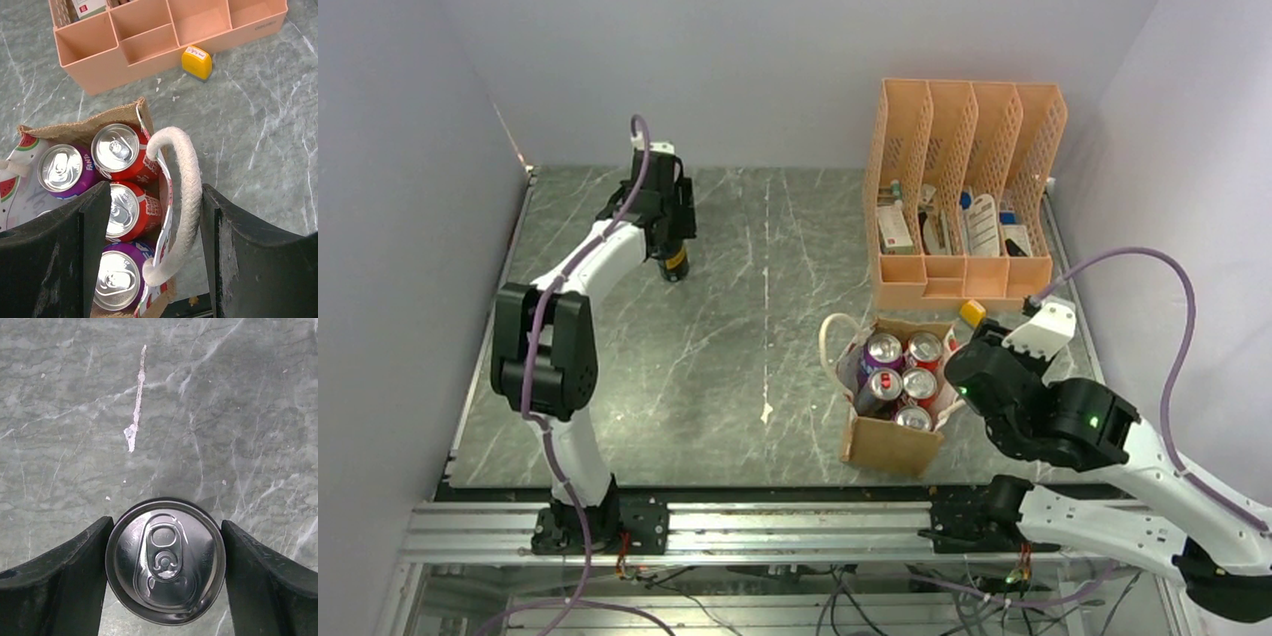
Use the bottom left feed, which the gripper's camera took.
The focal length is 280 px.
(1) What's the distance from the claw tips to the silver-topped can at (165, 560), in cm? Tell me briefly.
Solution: It measures 2.5 centimetres.
